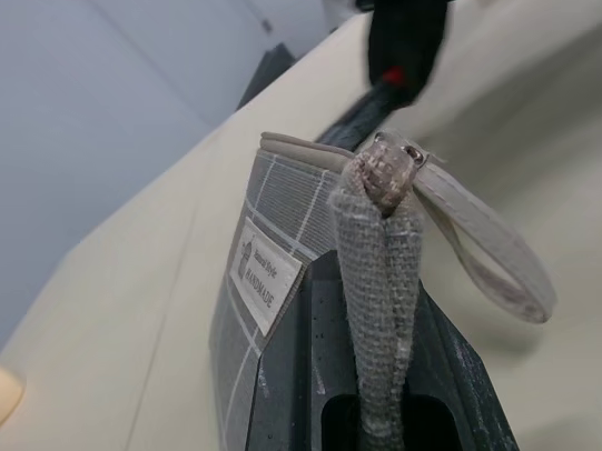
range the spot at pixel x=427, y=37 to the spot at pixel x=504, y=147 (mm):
66
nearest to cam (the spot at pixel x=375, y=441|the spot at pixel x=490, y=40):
spot at pixel x=375, y=441
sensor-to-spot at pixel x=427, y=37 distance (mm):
215
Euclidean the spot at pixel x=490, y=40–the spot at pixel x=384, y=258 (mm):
286
